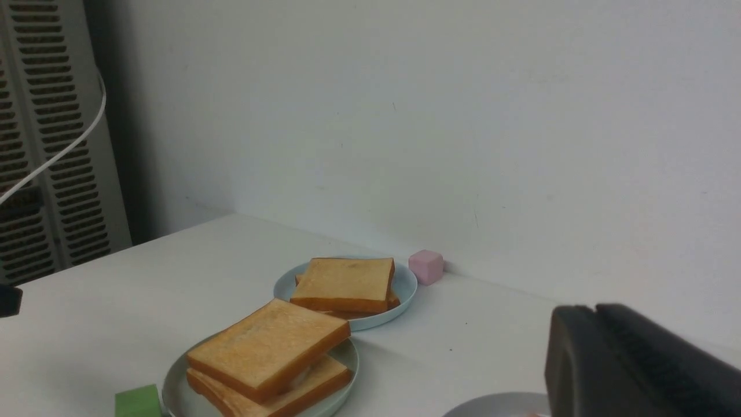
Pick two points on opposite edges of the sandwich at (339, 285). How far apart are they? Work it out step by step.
True size ≈ 11.6 cm
Endpoints: (297, 285), (390, 285)
Apparent size = 390 − 297 = 93 px
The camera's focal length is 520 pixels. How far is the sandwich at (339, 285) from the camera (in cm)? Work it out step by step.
Depth = focal length × true size ÷ apparent size = 520 × 11.6 ÷ 93 = 64.9 cm
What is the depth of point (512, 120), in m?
0.62
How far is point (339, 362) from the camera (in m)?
0.55
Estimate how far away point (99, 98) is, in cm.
105.8
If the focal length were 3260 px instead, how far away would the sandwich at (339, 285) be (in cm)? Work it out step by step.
Depth = focal length × true size ÷ apparent size = 3260 × 11.6 ÷ 93 = 406.6 cm
